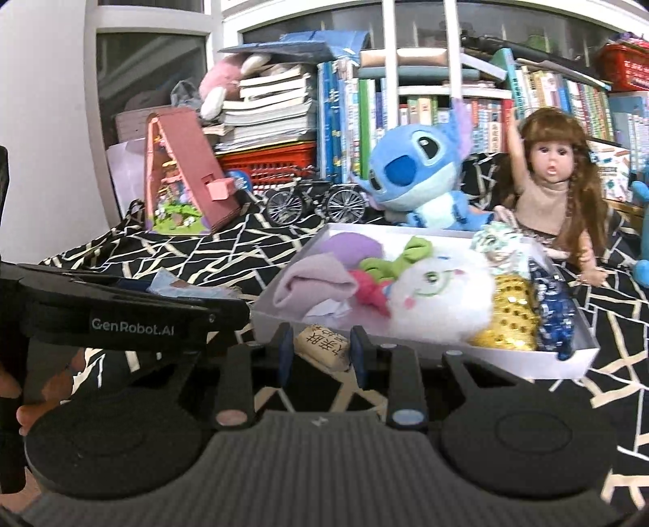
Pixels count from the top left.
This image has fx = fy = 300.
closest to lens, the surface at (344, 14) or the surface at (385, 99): the surface at (385, 99)
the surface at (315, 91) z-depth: 51 cm
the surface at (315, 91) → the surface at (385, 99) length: 13 cm
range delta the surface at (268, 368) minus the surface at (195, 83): -62 cm
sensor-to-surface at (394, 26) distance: 40 cm
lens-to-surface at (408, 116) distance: 48 cm
